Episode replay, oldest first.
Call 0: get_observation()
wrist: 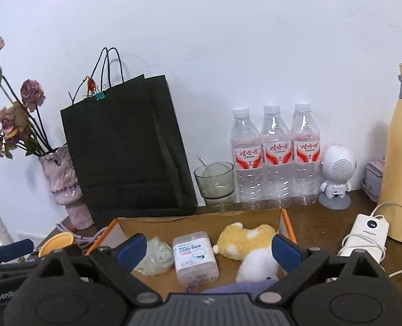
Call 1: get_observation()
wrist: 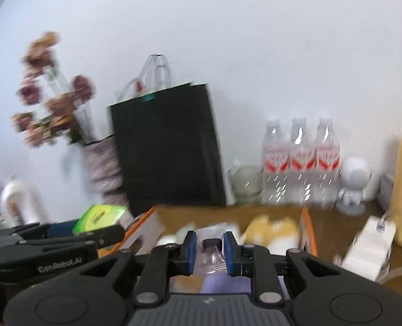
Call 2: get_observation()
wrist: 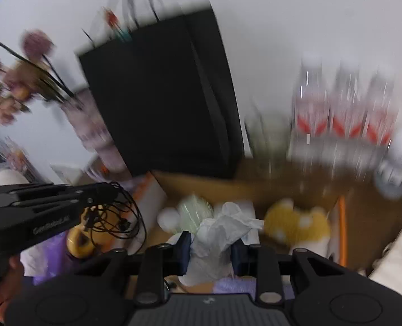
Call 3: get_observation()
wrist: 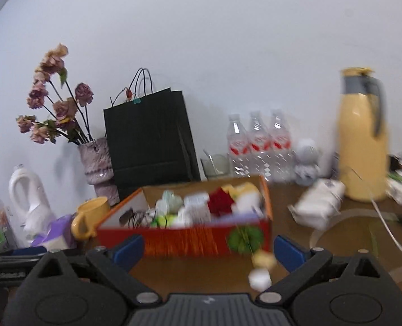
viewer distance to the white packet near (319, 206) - 35.0 cm
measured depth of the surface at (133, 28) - 62.2 cm
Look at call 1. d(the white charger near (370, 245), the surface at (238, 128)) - 39.6 cm
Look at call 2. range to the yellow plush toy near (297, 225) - 25.7 cm
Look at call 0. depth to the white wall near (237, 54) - 39.1 cm
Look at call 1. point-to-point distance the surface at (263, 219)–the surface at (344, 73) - 39.8 cm
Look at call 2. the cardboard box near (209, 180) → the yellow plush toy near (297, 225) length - 15.4 cm
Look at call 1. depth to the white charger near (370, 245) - 24.5 cm
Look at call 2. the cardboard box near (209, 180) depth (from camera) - 33.9 cm
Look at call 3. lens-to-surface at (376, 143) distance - 33.9 cm
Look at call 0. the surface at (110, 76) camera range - 45.6 cm
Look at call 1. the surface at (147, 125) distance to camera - 47.5 cm
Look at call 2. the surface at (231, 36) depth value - 30.6 cm
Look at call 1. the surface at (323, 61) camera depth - 39.1 cm
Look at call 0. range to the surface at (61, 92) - 49.3 cm
